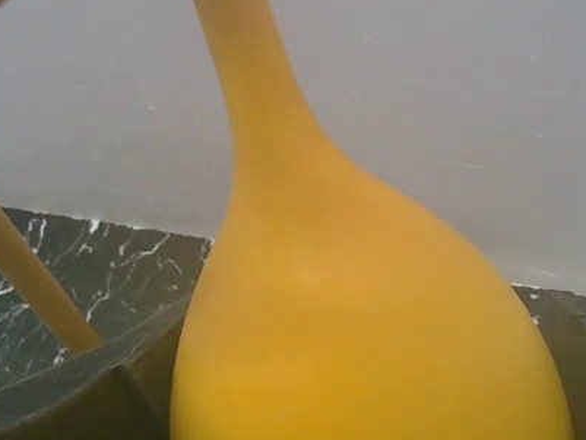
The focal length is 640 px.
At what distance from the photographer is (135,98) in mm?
417

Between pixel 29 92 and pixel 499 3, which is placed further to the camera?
pixel 29 92

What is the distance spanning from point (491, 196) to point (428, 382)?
1.091 feet

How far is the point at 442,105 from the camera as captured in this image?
0.356 meters

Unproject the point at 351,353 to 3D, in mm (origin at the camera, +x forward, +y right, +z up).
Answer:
(84, 8, -18)

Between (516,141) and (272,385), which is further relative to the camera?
(516,141)

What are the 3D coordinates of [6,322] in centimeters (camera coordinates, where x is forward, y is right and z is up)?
(47.7, -19.8, -7.2)

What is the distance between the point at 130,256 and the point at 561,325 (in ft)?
1.357

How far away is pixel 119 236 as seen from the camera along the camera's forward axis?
51.6 cm

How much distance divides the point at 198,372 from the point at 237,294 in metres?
0.016

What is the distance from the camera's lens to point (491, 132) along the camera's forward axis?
0.359 meters

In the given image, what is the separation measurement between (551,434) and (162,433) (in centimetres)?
6.6

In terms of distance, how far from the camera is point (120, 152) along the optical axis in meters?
0.462

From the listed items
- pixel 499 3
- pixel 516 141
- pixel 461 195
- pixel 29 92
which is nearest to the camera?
pixel 499 3

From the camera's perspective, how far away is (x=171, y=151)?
44.5 cm

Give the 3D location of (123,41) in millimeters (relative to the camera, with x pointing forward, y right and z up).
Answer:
(384, -95, 103)

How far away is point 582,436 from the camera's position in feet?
0.370

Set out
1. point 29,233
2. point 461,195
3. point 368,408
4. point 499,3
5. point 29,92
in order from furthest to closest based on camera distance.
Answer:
point 29,233, point 29,92, point 461,195, point 499,3, point 368,408

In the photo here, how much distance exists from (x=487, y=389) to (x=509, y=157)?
1.003 feet

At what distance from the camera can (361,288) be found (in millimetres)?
85

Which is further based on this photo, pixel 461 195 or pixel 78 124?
pixel 78 124

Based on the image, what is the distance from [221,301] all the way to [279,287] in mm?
11

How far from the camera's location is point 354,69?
1.164 feet
